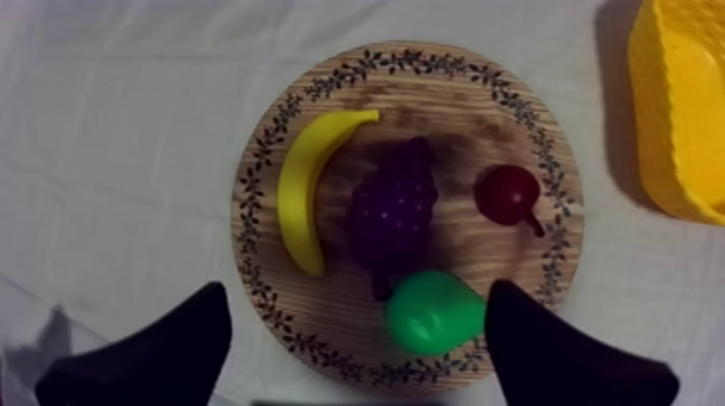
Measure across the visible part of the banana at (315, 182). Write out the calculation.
Real span ~ 12.6 cm
Edge pixels: (290, 255), (341, 112)
Span in the image = sqrt((341 - 290)**2 + (255 - 112)**2) = 152 px
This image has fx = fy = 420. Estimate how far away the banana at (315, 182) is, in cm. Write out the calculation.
Depth = focal length * real span / span in the image = 420 * 12.6 / 152 = 34.8 cm
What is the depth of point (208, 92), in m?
0.39
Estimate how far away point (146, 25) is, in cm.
41.2
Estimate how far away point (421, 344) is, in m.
0.29
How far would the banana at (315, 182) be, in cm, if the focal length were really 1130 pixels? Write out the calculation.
Depth = focal length * real span / span in the image = 1130 * 12.6 / 152 = 93.7 cm
